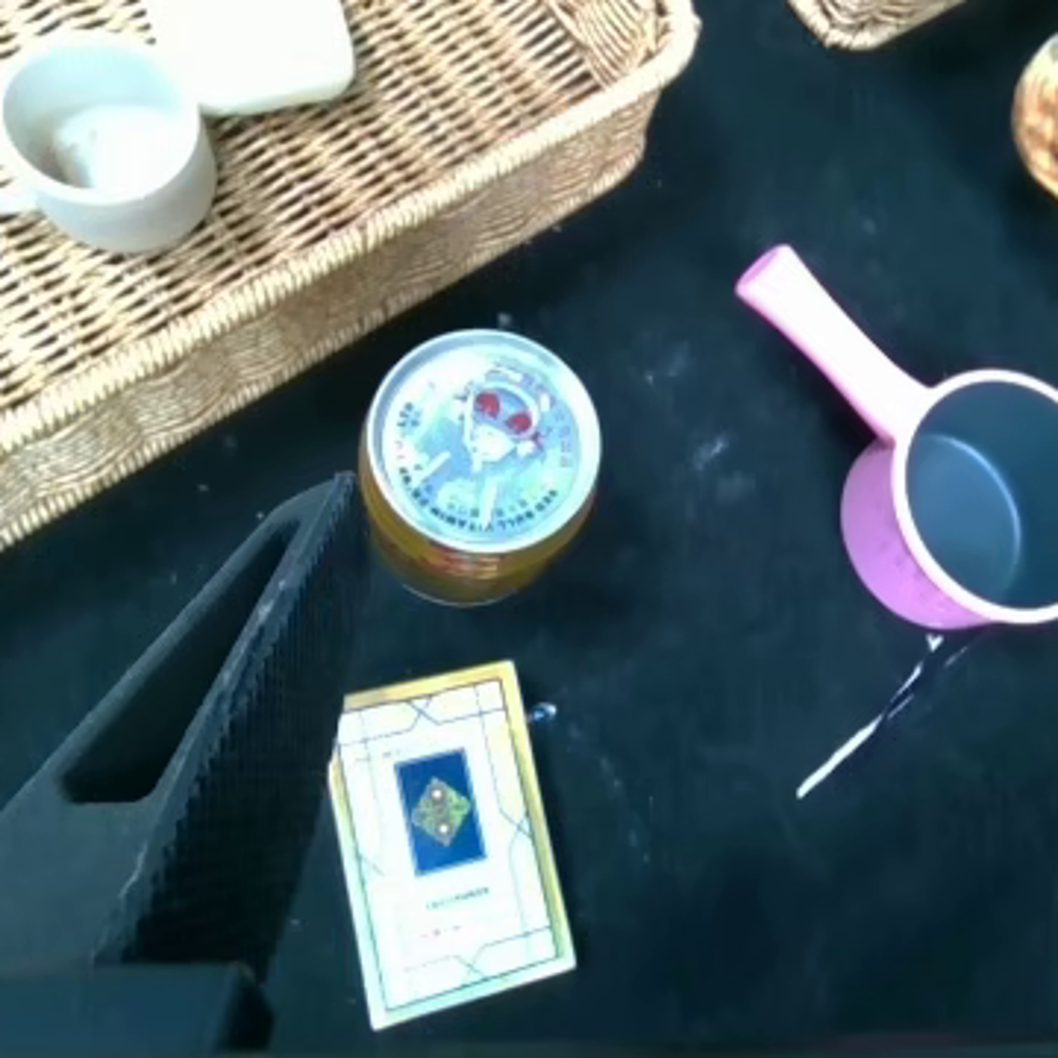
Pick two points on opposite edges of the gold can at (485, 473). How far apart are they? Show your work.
Real size ≈ 6.2 cm
Edge pixels: (387, 376), (560, 548)
Size in the image = √((560 − 387)² + (548 − 376)²) = 244 px
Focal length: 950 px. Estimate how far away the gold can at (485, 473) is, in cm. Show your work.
Depth = focal length × real size / size in the image = 950 × 6.2 / 244 = 24.1 cm
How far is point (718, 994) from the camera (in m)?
0.311
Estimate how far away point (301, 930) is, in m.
0.287
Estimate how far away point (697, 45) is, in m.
0.384
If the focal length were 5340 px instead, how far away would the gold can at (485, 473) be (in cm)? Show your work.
Depth = focal length × real size / size in the image = 5340 × 6.2 / 244 = 135.7 cm
